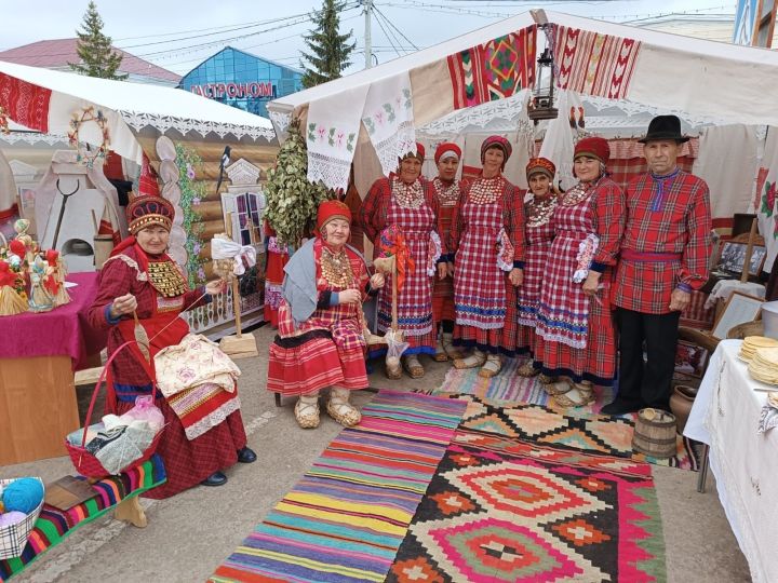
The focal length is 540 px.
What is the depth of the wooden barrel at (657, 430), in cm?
335.4
